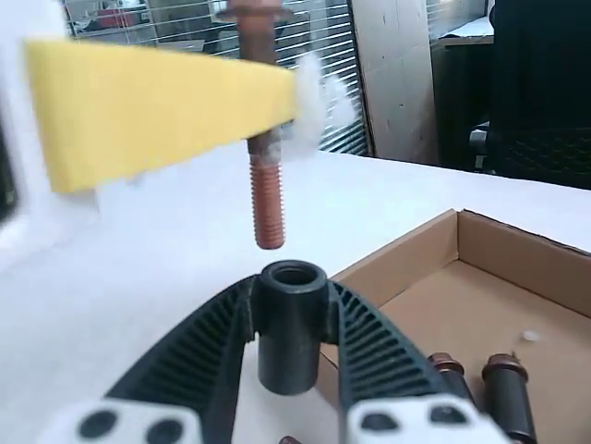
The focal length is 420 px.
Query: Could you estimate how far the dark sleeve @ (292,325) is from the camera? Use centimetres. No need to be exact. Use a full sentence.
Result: The z-distance from the camera to the dark sleeve @ (292,325) is 12 centimetres.
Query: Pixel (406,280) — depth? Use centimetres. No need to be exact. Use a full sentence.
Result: From the lens, pixel (406,280) is about 32 centimetres away.
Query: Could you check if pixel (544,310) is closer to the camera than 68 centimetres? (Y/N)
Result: Y.
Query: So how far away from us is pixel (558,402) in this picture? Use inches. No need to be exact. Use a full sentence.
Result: The camera is separated from pixel (558,402) by 9 inches.
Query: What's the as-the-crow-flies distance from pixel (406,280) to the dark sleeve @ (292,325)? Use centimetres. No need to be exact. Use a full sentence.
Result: A straight line from pixel (406,280) to the dark sleeve @ (292,325) would be 22 centimetres long.
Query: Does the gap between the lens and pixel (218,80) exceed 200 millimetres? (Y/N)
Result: N.
